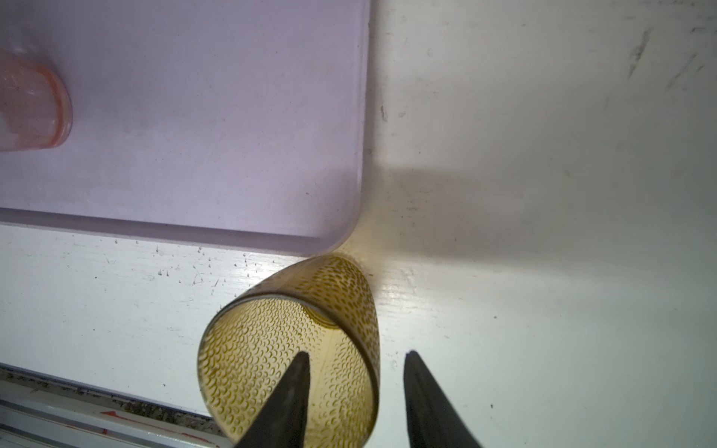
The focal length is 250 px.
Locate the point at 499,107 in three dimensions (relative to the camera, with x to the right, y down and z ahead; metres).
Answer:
(0.076, -0.056, 0.134)

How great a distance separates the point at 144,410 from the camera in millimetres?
239

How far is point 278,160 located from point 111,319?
0.198 m

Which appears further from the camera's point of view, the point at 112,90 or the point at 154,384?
the point at 154,384

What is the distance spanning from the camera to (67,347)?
0.731 ft

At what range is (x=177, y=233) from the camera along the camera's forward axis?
169 mm

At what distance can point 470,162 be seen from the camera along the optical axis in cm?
14.1

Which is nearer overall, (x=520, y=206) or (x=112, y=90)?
(x=520, y=206)

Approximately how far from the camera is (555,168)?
13.5 cm

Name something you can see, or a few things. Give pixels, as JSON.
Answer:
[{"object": "amber dimpled glass", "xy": [272, 369]}]

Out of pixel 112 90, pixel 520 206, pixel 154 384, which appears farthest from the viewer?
pixel 154 384

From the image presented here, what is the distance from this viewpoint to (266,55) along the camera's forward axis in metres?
0.143

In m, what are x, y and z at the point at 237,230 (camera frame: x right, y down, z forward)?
(-0.080, 0.007, 0.167)

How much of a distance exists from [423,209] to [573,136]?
0.083 meters

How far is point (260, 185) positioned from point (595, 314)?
21.2cm

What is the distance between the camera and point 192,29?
0.148 metres

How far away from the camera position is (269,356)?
0.131m

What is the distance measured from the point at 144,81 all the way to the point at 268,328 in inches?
6.44
